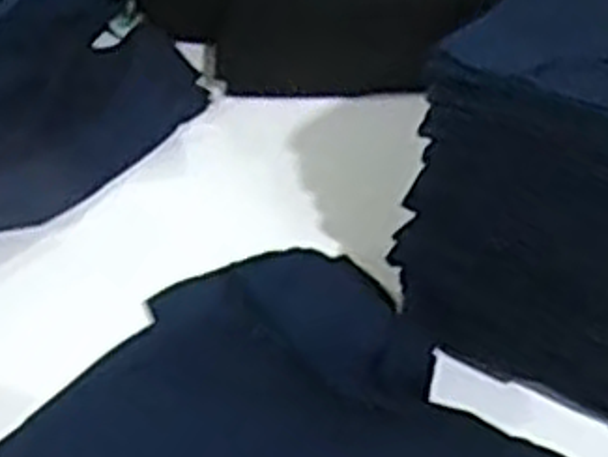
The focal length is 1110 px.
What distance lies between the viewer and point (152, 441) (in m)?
0.764

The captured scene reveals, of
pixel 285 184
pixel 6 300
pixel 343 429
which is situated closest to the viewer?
pixel 343 429

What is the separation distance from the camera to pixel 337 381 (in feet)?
2.576

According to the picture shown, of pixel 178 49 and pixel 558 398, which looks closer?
pixel 558 398

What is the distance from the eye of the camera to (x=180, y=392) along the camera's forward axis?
2.574ft

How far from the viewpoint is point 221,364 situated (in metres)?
0.792

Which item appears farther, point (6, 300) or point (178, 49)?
point (178, 49)

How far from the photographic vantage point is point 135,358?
0.815 m

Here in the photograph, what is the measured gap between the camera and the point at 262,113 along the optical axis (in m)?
1.040

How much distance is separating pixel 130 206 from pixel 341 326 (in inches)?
9.75

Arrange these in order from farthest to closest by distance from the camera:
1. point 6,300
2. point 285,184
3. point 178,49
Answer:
point 178,49
point 285,184
point 6,300

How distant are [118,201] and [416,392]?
1.071 feet

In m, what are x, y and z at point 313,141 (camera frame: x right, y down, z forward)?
(0.008, -0.079, 1.010)

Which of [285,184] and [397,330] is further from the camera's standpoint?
[285,184]

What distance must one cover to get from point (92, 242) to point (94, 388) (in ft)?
0.510

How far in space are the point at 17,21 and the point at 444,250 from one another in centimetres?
47.1

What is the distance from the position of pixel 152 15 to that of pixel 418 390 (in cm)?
51.7

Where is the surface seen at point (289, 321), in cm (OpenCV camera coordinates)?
(-1.1, 6.7, 80.3)

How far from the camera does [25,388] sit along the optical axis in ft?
2.649

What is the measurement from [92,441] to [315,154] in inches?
13.85

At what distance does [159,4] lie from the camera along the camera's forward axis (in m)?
1.110

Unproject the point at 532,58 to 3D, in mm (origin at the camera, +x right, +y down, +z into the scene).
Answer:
(151, -112, 737)

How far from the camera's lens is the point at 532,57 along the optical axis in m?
0.737
